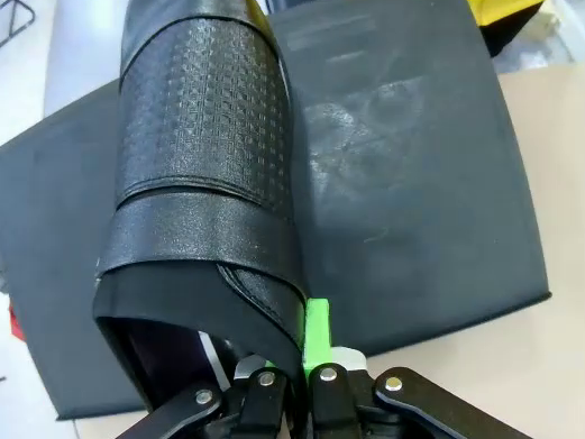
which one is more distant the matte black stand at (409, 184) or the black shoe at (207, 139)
matte black stand
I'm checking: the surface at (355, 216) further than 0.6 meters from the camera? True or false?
False.
